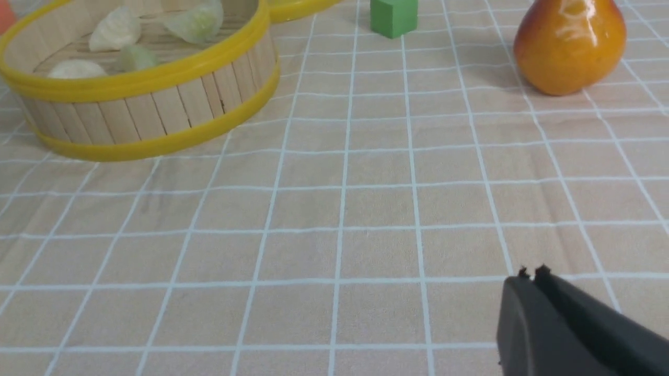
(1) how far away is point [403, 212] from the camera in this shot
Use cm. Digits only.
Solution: 31.6
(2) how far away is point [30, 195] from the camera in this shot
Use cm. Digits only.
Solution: 35.8
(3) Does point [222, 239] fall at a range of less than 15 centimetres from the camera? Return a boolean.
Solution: false
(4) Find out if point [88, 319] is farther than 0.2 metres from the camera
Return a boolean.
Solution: true
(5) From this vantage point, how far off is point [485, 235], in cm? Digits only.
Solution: 29.5
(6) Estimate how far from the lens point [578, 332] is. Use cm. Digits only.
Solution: 8.7
